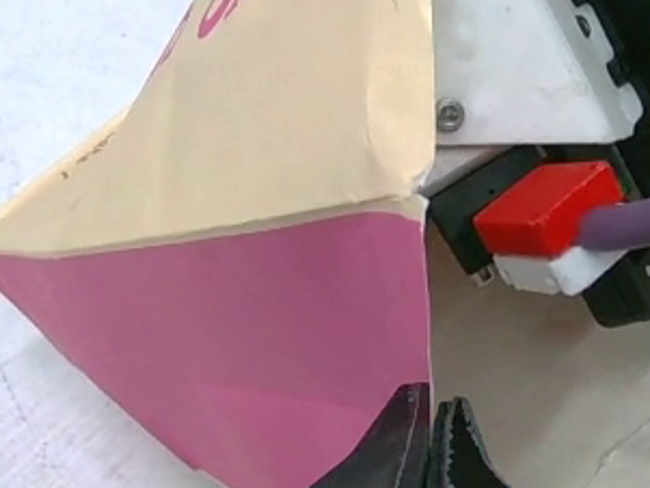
Seen from the camera, the surface at (484, 59) lies at a depth of 14 cm.
The bag seen at (275, 70) is at a depth of 14 cm.
Of the pair the surface at (296, 115) and the surface at (98, 426), the one farther out is the surface at (98, 426).
The camera sees the surface at (590, 55) at a depth of 15 cm.
